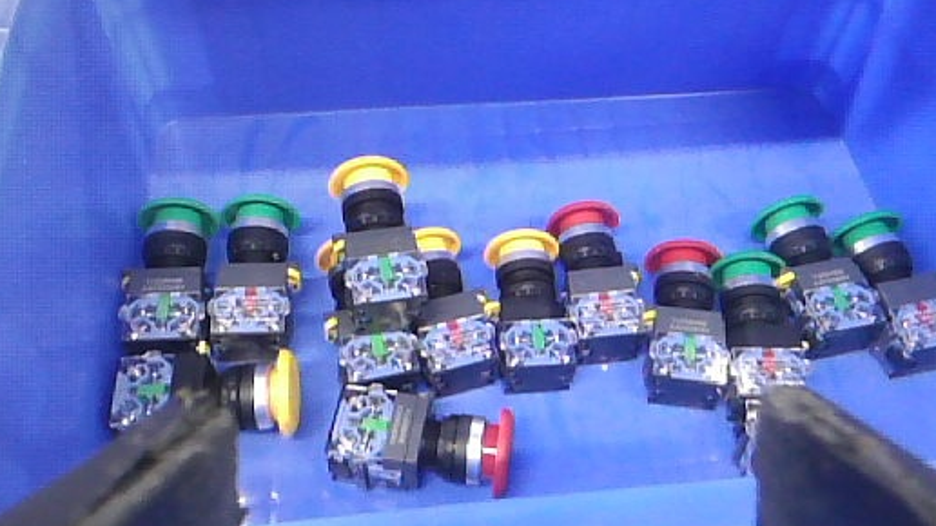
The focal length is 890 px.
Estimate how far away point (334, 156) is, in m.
0.504
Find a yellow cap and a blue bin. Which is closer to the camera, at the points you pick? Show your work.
Yellow cap: pixel (370, 167), depth ≈ 42.3 cm
Blue bin: pixel (690, 38), depth ≈ 51.1 cm
Comparison: 42.3 < 51.1
Closer: yellow cap
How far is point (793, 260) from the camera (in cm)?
44.6
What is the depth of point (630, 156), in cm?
51.6
